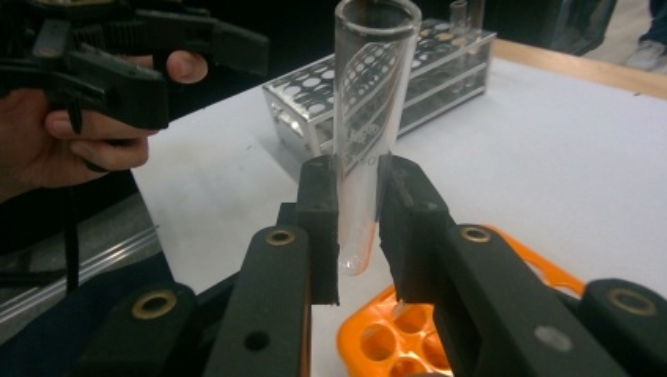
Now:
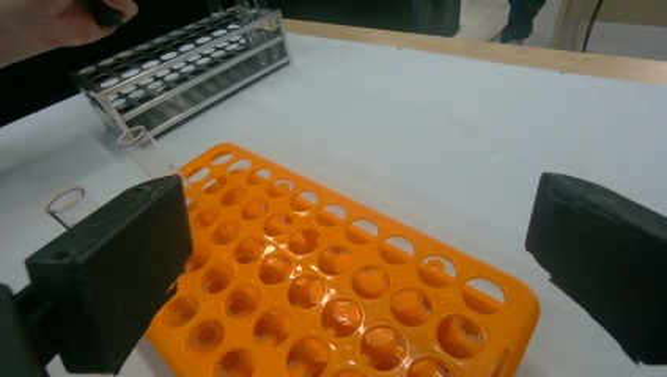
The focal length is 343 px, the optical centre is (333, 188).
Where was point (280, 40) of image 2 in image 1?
[484, 66]
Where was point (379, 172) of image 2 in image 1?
out of view
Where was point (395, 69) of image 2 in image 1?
[641, 127]
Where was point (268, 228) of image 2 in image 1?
out of view
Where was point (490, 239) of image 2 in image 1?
out of view
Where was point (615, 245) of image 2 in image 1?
on the gripper
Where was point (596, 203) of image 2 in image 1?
on the gripper
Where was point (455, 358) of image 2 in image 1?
out of view
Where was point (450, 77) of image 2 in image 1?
out of view
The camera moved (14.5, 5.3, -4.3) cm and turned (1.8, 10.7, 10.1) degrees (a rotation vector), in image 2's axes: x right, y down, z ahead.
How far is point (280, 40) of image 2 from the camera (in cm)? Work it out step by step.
Same point in image 1: (484, 66)
Lens distortion: small
Corrected for the turn = (484, 66) rotated by (-1.8, -10.7, -10.1) degrees = (391, 67)
Disparity in x = 391 - 280 = 111 px
Pixels from centre = 391 - 333 = 58 px
Depth = (focal length × move right - pixels from centre × move ahead) / disparity = (343 × 14.5 - 58 × (-4.3)) / 111 = (4973.5 - (-249.4)) / 111 = 5222.9 / 111 = 47.1 cm
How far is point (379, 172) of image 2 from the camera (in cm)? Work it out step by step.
Same point in image 1: out of view, so can't triangulate
Estimated depth ≈ 29.2 cm
